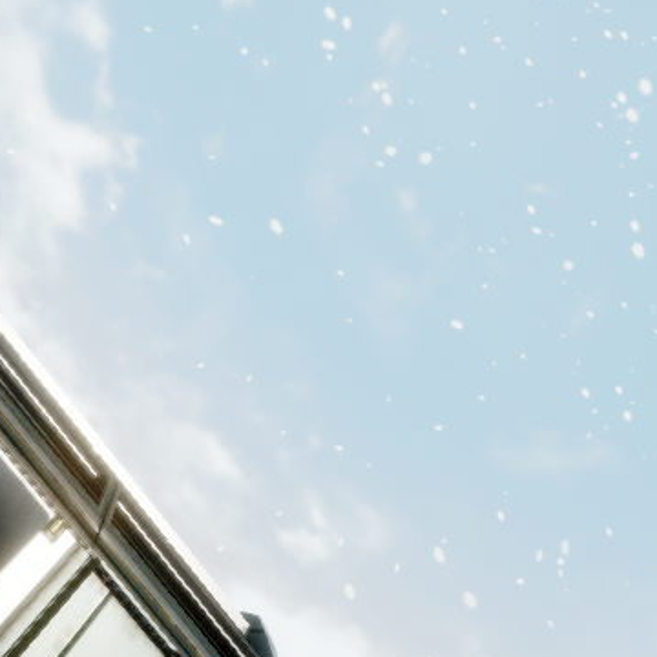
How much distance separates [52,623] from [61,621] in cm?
7

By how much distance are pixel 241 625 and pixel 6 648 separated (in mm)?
5290

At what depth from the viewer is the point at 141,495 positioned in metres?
8.37

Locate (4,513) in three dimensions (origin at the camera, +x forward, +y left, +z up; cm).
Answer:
(444, 251, -140)

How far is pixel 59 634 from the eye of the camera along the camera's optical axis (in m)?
4.44

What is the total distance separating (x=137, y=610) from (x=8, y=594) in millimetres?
1024

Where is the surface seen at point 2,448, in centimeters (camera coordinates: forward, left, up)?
(455, 262, -94)

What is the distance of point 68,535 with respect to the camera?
4.75m

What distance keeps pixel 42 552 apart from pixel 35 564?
0.10 m

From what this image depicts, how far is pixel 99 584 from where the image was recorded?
4.72m

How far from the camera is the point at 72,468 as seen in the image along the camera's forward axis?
661 centimetres

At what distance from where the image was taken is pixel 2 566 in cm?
437

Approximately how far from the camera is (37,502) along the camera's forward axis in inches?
182

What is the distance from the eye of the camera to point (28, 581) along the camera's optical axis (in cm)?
448

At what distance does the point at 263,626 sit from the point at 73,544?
199 inches

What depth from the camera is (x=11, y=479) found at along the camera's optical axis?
14.8ft

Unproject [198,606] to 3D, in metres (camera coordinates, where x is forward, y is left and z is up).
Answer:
(7.04, 1.55, -3.14)
